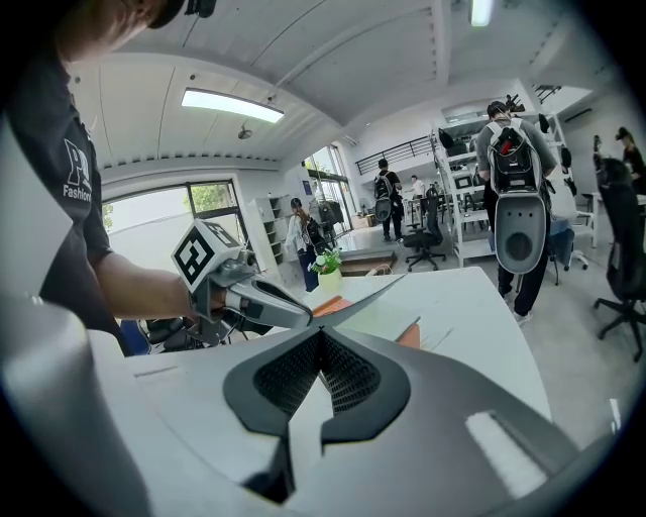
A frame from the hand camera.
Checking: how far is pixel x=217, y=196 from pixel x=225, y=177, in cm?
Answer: 43
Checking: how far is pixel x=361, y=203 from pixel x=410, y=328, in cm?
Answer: 611
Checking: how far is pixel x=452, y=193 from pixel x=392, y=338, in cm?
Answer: 217
